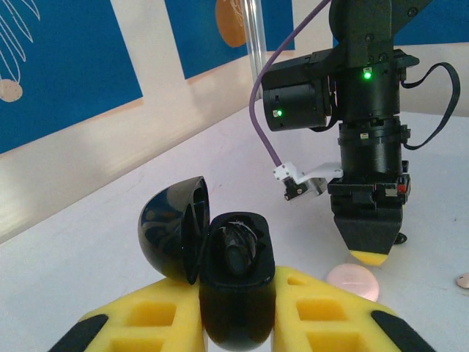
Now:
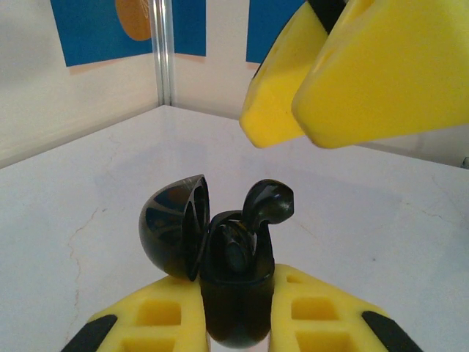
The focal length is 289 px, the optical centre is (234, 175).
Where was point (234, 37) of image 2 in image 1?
[320, 26]
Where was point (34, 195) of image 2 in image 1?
[172, 176]
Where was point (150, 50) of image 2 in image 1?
[245, 53]
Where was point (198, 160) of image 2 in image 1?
[291, 143]
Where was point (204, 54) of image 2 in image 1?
[293, 47]
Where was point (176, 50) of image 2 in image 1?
[268, 48]
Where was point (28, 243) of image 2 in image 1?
hidden
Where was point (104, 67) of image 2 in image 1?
[210, 74]
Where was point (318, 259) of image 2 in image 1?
hidden
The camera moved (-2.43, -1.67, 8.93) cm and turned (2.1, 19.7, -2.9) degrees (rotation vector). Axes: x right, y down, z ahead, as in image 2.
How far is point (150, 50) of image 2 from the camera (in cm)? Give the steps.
Match in image 1: (245, 53)
Lens distortion: small
With the camera's turn undone = (245, 53) rotated by (-2.1, -19.7, 2.9) degrees = (150, 59)
Shift in y = 59 - 50 = 9 px, too small to triangulate
Depth: about 73.7 cm
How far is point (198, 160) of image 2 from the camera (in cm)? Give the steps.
Match in image 1: (291, 143)
Lens distortion: small
With the camera's turn undone = (291, 143) rotated by (-2.1, -19.7, 2.9) degrees = (192, 154)
Shift in x = 192 - 198 = -6 px, too small to triangulate
Depth: about 51.0 cm
